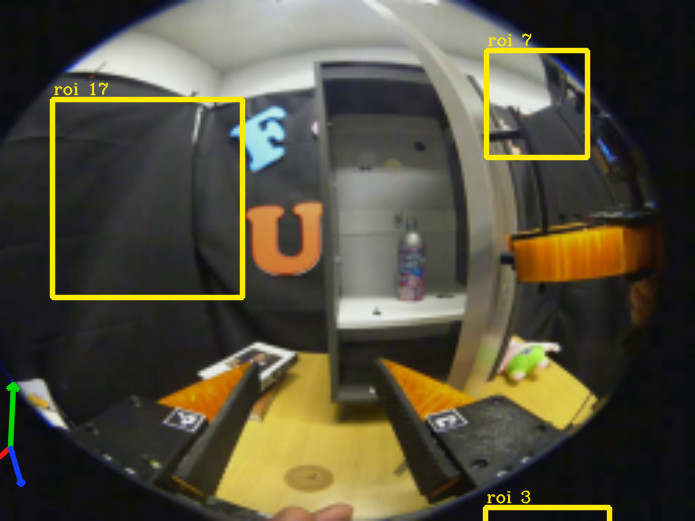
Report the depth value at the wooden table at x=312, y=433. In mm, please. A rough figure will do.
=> 403mm.
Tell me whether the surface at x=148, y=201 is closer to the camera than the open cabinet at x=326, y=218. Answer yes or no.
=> No.
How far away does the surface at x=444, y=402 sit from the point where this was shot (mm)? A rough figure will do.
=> 86mm.
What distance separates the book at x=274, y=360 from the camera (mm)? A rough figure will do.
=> 567mm.
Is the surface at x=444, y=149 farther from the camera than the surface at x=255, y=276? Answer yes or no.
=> No.
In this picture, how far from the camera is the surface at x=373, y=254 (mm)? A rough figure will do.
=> 629mm.
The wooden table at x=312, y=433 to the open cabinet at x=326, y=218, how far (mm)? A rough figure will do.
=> 553mm.
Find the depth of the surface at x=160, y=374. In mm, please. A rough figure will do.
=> 567mm.
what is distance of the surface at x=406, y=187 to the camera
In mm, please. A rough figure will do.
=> 612mm.
